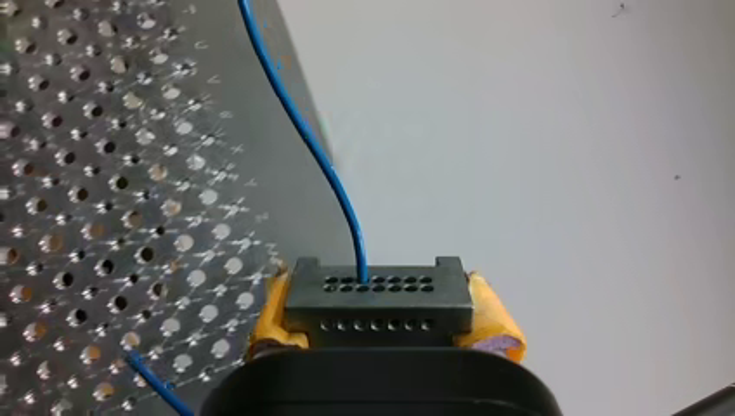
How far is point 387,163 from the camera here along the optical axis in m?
0.320

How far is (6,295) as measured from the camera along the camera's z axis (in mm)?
256

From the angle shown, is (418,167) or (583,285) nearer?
(418,167)

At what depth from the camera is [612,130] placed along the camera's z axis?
36.6cm

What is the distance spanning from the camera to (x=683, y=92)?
1.259 feet

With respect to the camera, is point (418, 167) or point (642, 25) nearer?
point (418, 167)

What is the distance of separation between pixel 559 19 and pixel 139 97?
27.1 centimetres

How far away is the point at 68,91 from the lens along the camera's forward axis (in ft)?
0.882

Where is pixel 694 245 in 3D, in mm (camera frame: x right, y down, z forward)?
(238, 17, 385)

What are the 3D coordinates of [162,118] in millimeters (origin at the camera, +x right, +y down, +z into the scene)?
(-111, -55, 279)

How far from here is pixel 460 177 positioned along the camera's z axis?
333 millimetres

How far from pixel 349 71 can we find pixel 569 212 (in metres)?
0.175

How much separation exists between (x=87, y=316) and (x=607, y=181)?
0.332 m

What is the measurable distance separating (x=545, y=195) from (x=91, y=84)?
0.914 ft

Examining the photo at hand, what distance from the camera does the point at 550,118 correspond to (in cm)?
35.1

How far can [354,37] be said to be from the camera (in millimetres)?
315

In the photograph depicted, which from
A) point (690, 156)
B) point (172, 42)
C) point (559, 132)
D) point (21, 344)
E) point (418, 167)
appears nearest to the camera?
point (21, 344)
